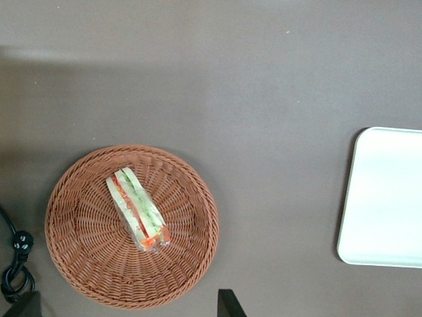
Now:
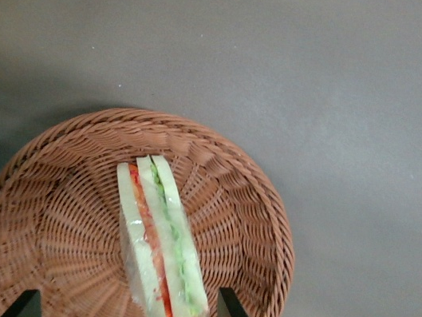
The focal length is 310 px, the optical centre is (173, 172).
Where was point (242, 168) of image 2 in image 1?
[166, 159]
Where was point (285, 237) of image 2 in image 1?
[203, 187]
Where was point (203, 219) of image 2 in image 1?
[161, 193]
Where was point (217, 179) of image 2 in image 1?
[161, 169]
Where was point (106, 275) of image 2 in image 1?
[121, 244]
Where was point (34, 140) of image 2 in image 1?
[60, 180]
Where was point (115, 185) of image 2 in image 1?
[108, 191]
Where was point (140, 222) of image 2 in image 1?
[123, 201]
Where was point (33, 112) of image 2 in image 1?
[54, 168]
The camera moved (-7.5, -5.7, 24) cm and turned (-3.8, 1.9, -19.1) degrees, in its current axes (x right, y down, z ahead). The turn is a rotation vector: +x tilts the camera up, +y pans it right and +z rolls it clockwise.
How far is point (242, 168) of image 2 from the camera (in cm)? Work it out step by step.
Same point in image 1: (166, 159)
Lens distortion: small
Without the rotation = (166, 159) rotated by (3.8, -1.9, 19.1) degrees = (164, 135)
Parallax in x = 164 − 242 = -78 px
Pixels from centre = 164 − 173 = -9 px
Depth = (focal length × move right − pixels from centre × move ahead) / parallax = (310 × (-7.5) − (-9) × 24) / (-78) = (-2325 − (-216)) / (-78) = -2109 / (-78) = 27.0 cm
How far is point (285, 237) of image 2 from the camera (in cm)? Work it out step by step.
Same point in image 1: (203, 187)
Lens distortion: small
Without the rotation = (203, 187) rotated by (3.8, -1.9, 19.1) degrees = (190, 174)
Parallax in x = 190 − 285 = -95 px
Pixels from centre = 190 − 173 = 17 px
Depth = (focal length × move right − pixels from centre × move ahead) / parallax = (310 × (-7.5) − 17 × 24) / (-95) = (-2325 − 408) / (-95) = -2733 / (-95) = 28.8 cm
